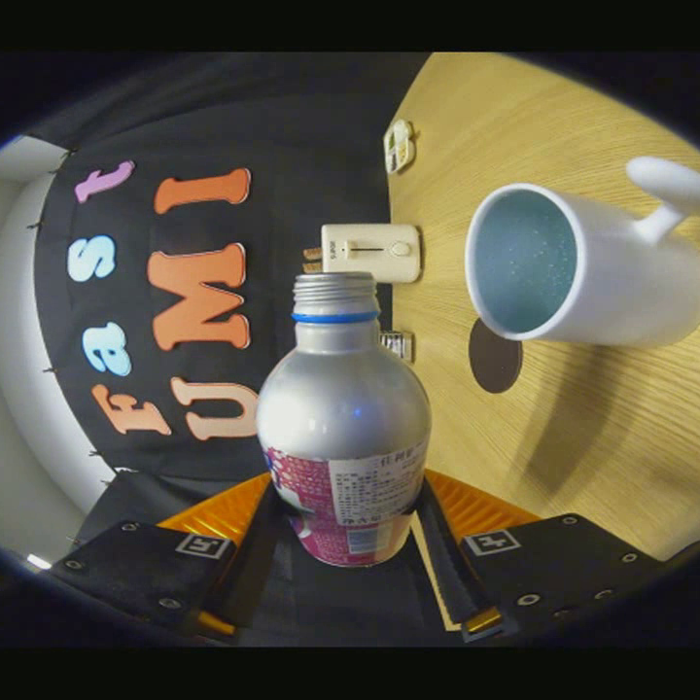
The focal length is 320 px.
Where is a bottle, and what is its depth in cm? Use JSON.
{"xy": [341, 400], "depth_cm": 9.7}
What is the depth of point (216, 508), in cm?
10.3
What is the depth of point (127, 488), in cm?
115.2
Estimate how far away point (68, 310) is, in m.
0.82
